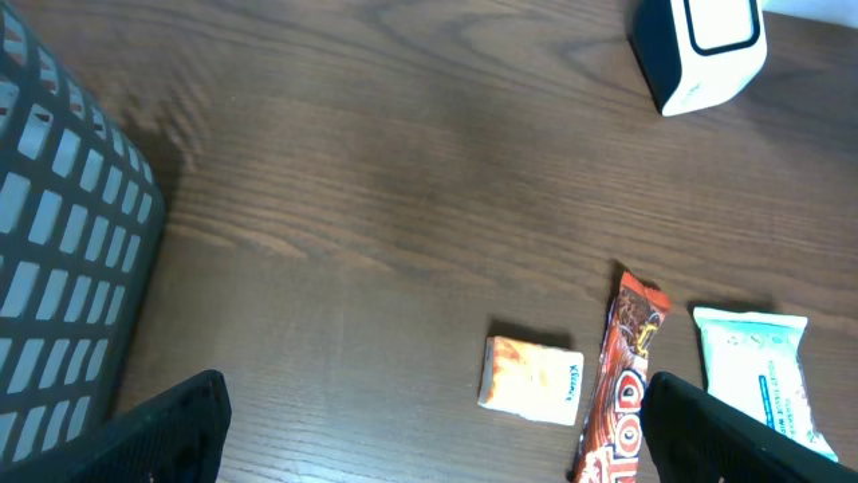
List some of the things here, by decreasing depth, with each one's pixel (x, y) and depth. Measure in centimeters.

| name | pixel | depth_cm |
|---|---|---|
| white black device | [692, 55] | 37.2 |
| white teal packet | [752, 365] | 34.9 |
| red snack stick wrapper | [610, 443] | 32.9 |
| small white orange packet | [532, 381] | 32.8 |
| gray plastic basket | [82, 208] | 24.3 |

